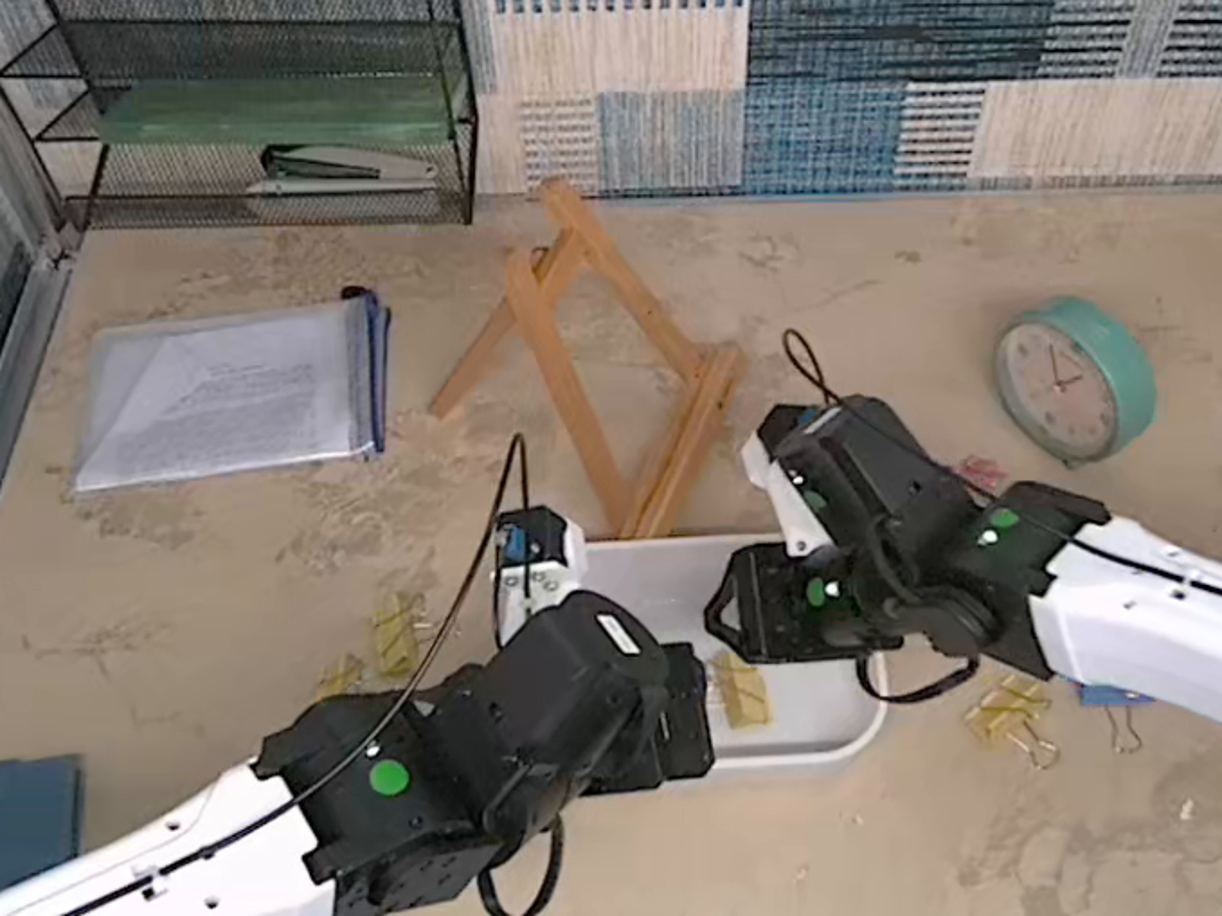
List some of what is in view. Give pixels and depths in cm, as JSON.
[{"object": "black mesh shelf rack", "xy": [148, 98], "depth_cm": 111.6}, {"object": "black stapler on shelf", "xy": [288, 170], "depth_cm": 113.1}, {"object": "wooden easel stand", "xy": [531, 278], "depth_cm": 87.4}]
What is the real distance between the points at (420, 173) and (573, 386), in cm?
28.8
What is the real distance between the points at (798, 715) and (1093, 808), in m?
0.197
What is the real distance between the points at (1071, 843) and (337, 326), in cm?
67.9
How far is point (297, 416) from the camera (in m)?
1.077
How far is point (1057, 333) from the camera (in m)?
0.978
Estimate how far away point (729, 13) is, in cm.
111.6
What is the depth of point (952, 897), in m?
0.852
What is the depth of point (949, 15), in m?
1.122
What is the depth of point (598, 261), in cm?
94.2
